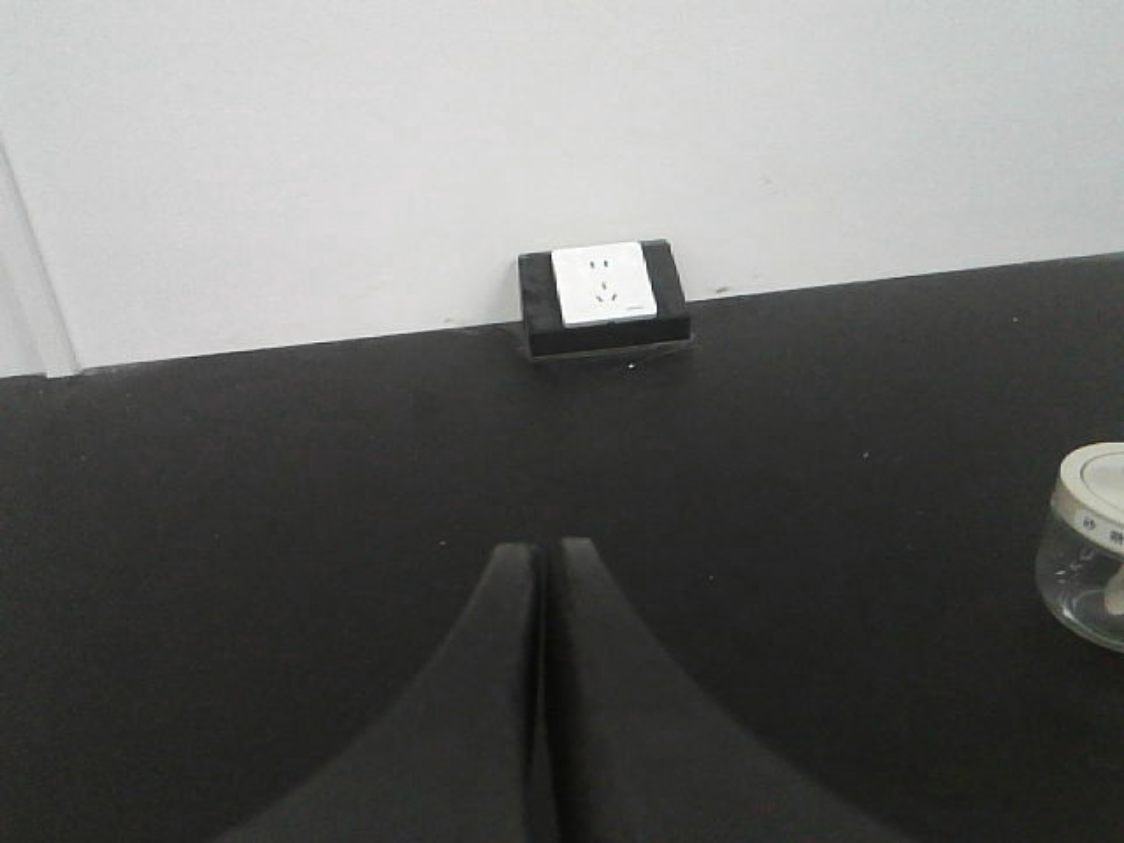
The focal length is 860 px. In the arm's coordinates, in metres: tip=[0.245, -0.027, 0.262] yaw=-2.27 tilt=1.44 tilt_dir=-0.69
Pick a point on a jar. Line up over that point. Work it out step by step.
Jar: pixel (1079, 566)
Going straight down, the gripper lands: below the picture
Gap right in the picture ≈ 0.242 m
Gap up in the picture ≈ 0.220 m
Picture right, in the arm's axes = (cos(yaw), sin(yaw)) = (cos(-2.27), sin(-2.27)) = (-0.644, -0.765)
Picture up, in the arm's axes = (-sin(yaw), cos(yaw)) = (0.765, -0.644)
Move = gap right × picture right + gap up × picture up = 0.242 × (-0.644, -0.765) + 0.220 × (0.765, -0.644) = (0.012, -0.327) m
Target = tip + move = (0.245, -0.027) + (0.012, -0.327) = (0.257, -0.354) m
Distance to move = √(0.012² + (-0.327)²) = 0.327 m
Lined up already (within 0.02 m)? 0.327 ≥ 0.02, so no
